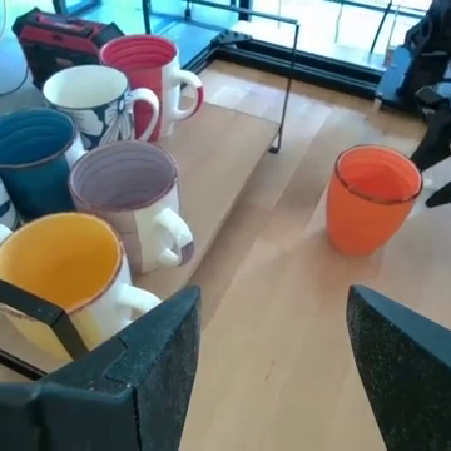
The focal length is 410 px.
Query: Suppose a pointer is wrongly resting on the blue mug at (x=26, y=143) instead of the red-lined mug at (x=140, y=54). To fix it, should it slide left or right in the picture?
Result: right
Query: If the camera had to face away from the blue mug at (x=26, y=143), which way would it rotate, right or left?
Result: right
